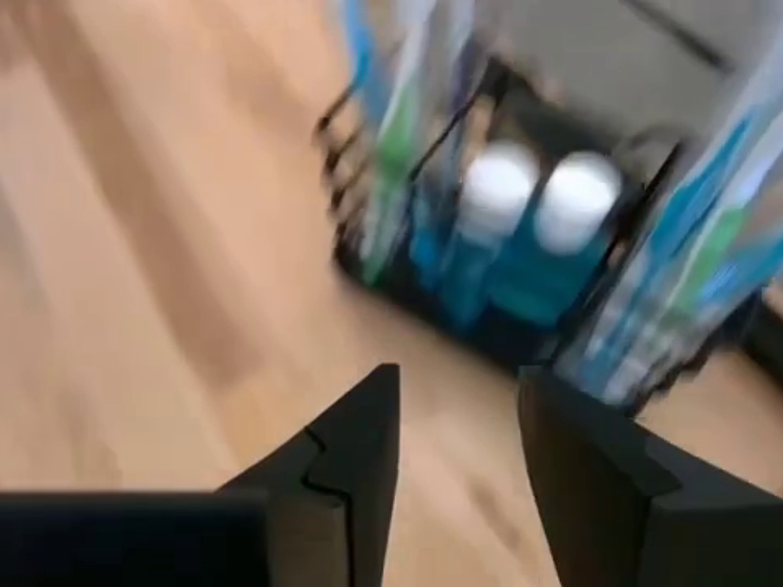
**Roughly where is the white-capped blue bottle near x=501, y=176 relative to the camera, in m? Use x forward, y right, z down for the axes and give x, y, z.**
(0.174, 0.030, -0.039)

